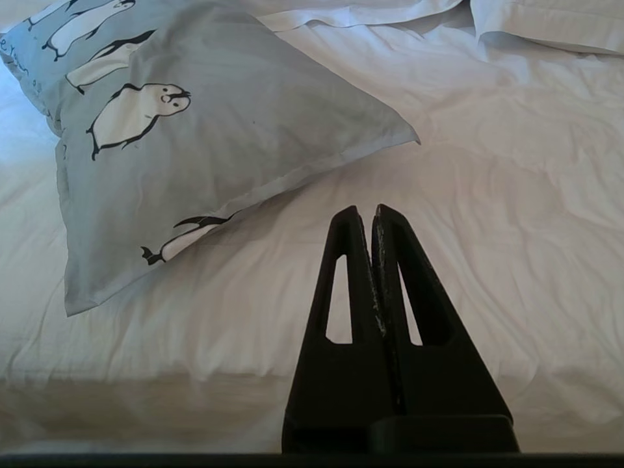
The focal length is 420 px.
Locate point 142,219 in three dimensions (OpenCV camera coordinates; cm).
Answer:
(-15.5, -1.4, 39.7)

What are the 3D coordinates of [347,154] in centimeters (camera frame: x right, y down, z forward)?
(3.9, -8.6, 45.3)

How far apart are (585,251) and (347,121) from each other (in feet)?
1.005

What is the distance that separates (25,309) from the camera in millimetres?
458

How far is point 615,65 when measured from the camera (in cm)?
69.8

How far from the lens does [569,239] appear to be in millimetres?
468

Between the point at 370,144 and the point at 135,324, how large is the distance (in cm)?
30.8

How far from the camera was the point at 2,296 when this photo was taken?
0.466 metres

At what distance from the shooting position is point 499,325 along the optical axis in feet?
1.363

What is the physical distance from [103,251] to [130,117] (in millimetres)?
133

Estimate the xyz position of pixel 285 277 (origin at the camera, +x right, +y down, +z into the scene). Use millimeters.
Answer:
(-28, 47, 451)

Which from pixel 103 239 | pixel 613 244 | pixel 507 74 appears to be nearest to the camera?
pixel 103 239

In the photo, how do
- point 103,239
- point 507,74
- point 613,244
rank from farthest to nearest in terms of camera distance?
point 507,74, point 613,244, point 103,239

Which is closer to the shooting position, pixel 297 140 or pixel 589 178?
pixel 297 140

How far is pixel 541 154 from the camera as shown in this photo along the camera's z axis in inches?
22.16

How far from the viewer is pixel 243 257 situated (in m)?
0.469

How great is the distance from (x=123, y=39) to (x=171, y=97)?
13.5cm

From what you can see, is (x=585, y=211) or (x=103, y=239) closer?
(x=103, y=239)

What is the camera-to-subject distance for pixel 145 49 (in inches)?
17.74

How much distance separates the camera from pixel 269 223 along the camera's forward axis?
0.496 m

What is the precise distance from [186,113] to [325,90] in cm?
14.3

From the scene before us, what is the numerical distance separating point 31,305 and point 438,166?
50.4 centimetres

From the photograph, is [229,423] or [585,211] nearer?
[229,423]
